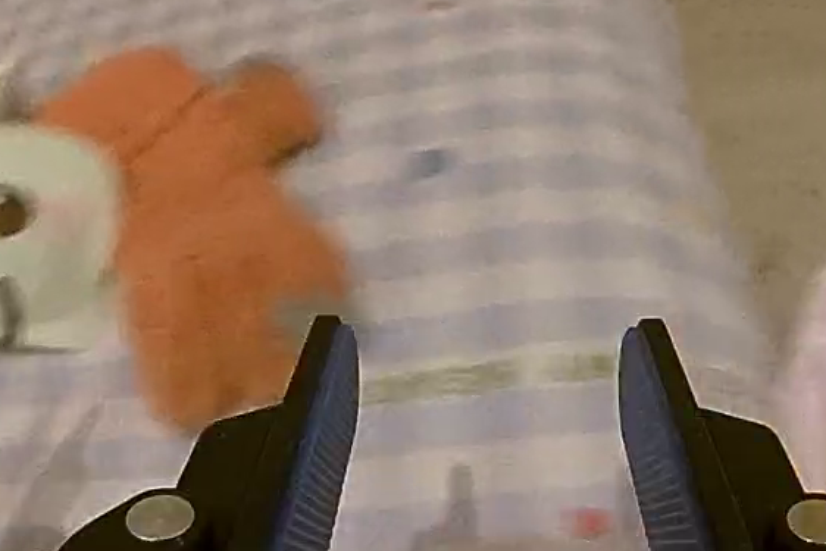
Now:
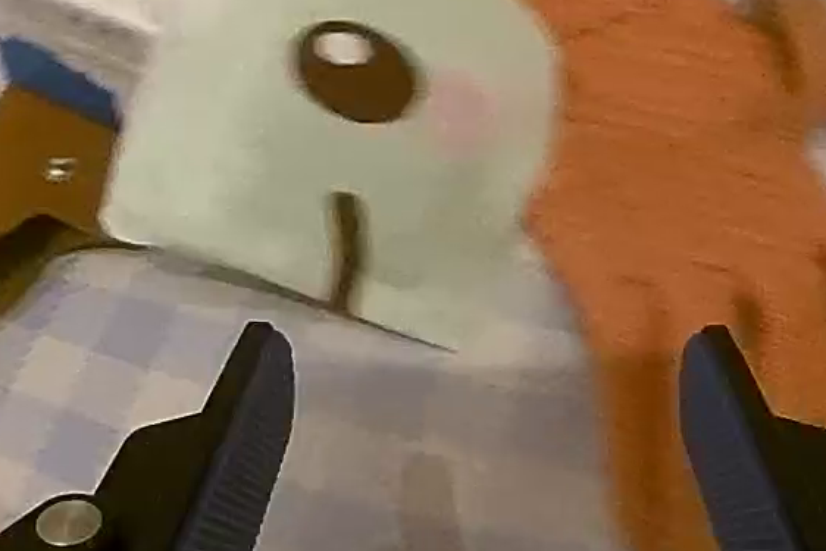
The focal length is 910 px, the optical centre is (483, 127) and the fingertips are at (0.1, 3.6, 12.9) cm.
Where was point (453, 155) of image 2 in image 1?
[58, 241]
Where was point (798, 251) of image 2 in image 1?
[239, 234]
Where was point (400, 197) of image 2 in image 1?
[32, 272]
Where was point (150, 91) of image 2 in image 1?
out of view
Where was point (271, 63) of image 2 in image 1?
out of view
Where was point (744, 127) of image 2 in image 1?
[227, 172]
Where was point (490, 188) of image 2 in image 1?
[84, 253]
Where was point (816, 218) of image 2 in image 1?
[259, 211]
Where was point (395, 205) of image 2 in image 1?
[30, 277]
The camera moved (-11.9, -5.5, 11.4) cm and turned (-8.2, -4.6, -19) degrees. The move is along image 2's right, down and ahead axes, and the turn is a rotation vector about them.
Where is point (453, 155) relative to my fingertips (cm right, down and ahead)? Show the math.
Match in image 1: (58, 241)
Lens distortion: too large to triangulate
Depth by eye ≈ 19.1 cm
Right of the camera = (x − centre x) × depth ÷ focal length = (453 − 483) × 19.1 ÷ 910 = -0.6 cm
Down from the camera = (y − centre y) × depth ÷ focal length = (155 − 127) × 19.1 ÷ 910 = 0.6 cm
Offset = (right, down, depth) − fingertips = (-0.6, 0.6, 19.1) − (0.1, 3.6, 12.9) = (-0.7, -3.0, 6.2) cm
Between the fingers? no
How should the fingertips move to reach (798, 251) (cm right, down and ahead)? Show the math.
Match in image 1: (239, 234)
Lens distortion: significant, but it mostly cancels in the depth
Corrected for the turn = (239, 234) rotated by (8.2, 4.6, 19) degrees = (315, 33)
Disparity in x = 315 − 798 = -483 px
Pixels from centre = 315 − 483 = -168 px
Depth = (focal length × move right − pixels from centre × move ahead) ÷ disparity = (910 × (-11.9) − (-168) × 11.4) ÷ (-483) = (-10829 − (-1915.2)) ÷ (-483) = -8913.8 ÷ (-483) = 18.5 cm
Right of the camera ≈ 6.7 cm
Down from the camera ≈ 2.7 cm
Offset = (right, down, depth) − fingertips = (6.7, 2.7, 18.5) − (0.1, 3.6, 12.9) = (6.6, -0.9, 5.6) cm
Between the fingers? no
